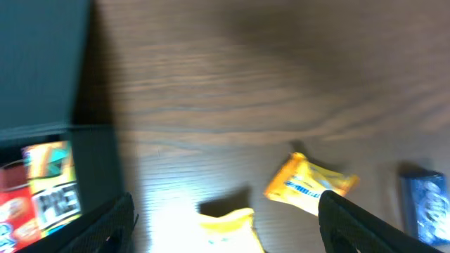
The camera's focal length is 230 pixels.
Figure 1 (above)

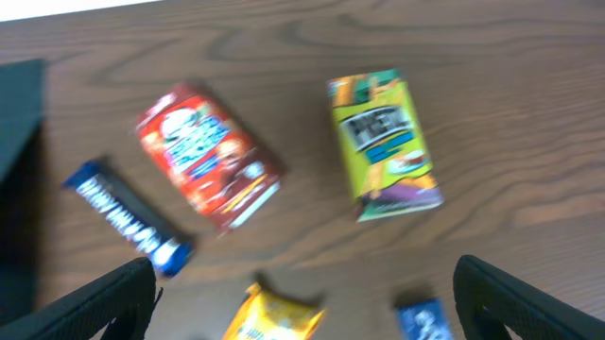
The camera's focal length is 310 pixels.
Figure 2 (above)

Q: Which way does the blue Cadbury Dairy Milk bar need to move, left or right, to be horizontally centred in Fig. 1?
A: Left.
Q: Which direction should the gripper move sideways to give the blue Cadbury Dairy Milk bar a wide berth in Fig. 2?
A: Right.
